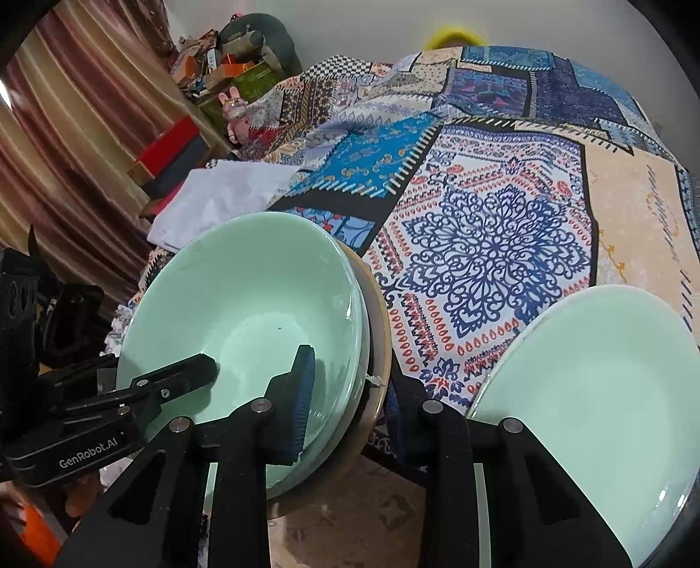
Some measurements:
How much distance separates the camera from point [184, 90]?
It's 105 centimeters away.
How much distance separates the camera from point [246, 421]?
It's 7 centimeters away.
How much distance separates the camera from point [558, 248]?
It's 14 centimeters away.
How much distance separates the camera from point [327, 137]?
It's 48 centimeters away.
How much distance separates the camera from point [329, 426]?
It's 7 centimeters away.
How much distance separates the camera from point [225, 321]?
It's 16 centimeters away.
